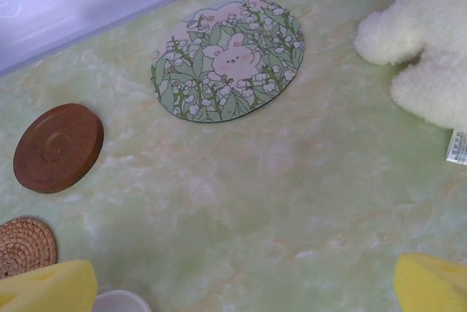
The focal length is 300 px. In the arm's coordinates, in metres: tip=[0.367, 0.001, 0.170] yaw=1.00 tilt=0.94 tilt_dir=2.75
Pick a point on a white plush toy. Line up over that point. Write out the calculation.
White plush toy: pixel (434, 20)
Where the gripper would land: (295, 294)
Offset right in the image ~ 0.124 m
Offset up in the image ~ 0.166 m
Image right, in the arm's axes = (cos(yaw), sin(yaw)) = (cos(1.00), sin(1.00)) = (0.540, 0.841)
Image up, in the arm's axes = (-sin(yaw), cos(yaw)) = (-0.841, 0.540)
Move = offset right * image right + offset up * image up = 0.124 * (0.540, 0.841) + 0.166 * (-0.841, 0.540) = (-0.073, 0.194) m
New position = tip + move = (0.367, 0.001) + (-0.073, 0.194) = (0.294, 0.195) m
Distance to move = sqrt((-0.073)**2 + 0.194**2) = 0.207 m
Lined up before the move (within 0.02 m)? 0.207 >= 0.02, so no
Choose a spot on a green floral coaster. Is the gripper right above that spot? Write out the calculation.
Green floral coaster: pixel (230, 58)
Where the gripper would land: (295, 294)
Offset right in the image ~ -0.047 m
Offset up in the image ~ 0.243 m
Image right, in the arm's axes = (cos(yaw), sin(yaw)) = (cos(1.00), sin(1.00)) = (0.540, 0.841)
Image up, in the arm's axes = (-sin(yaw), cos(yaw)) = (-0.841, 0.540)
Move = offset right * image right + offset up * image up = -0.047 * (0.540, 0.841) + 0.243 * (-0.841, 0.540) = (-0.230, 0.092) m
New position = tip + move = (0.367, 0.001) + (-0.230, 0.092) = (0.137, 0.093) m
Distance to move = sqrt((-0.230)**2 + 0.092**2) = 0.248 m
Lined up (within 0.02 m)? 0.248 >= 0.02, so no
